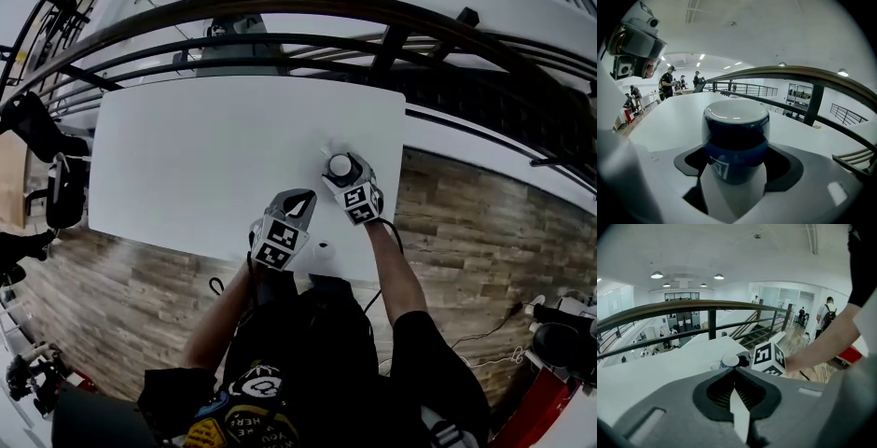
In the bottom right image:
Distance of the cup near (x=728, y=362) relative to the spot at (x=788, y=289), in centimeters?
574.0 centimeters
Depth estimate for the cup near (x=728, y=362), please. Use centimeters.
21.9 centimeters
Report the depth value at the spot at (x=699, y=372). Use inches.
10.4 inches
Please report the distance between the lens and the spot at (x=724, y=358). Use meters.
0.226 meters
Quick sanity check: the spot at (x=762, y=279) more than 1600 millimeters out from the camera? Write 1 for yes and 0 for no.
1
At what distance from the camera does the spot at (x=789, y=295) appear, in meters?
3.743 meters
